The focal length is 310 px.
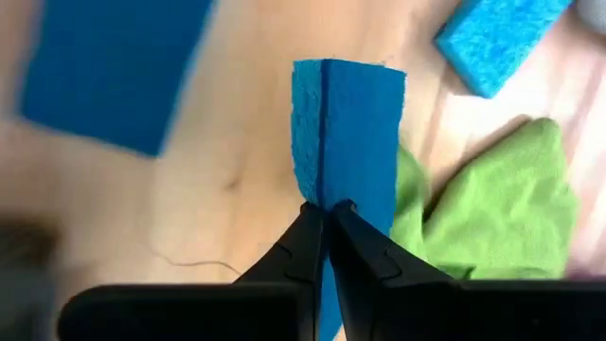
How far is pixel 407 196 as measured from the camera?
22.4 centimetres

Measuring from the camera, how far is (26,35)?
14.0cm

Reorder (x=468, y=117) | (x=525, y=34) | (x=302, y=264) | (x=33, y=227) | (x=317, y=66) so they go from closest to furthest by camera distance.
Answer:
1. (x=302, y=264)
2. (x=317, y=66)
3. (x=33, y=227)
4. (x=525, y=34)
5. (x=468, y=117)

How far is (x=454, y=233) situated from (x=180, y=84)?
0.230 meters

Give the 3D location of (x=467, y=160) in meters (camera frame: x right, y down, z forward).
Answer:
(0.142, -0.007, 0.260)

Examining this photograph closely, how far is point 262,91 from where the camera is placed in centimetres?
18.4

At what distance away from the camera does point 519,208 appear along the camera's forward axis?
283mm

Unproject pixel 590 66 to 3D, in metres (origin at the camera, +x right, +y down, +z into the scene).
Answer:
(0.258, -0.091, 0.271)

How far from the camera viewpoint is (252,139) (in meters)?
0.192

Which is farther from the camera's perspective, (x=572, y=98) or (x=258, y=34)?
(x=572, y=98)

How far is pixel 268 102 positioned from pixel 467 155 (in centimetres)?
17.8

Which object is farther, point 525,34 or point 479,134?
point 479,134

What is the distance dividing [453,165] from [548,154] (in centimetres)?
8.9

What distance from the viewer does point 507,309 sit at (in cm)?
3.5

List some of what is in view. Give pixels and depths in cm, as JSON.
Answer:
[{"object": "small blue sponge", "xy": [349, 123], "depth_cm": 10.8}]

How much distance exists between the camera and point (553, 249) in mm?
311

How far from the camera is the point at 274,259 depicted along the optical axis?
6.6cm

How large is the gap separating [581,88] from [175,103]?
1.134 feet
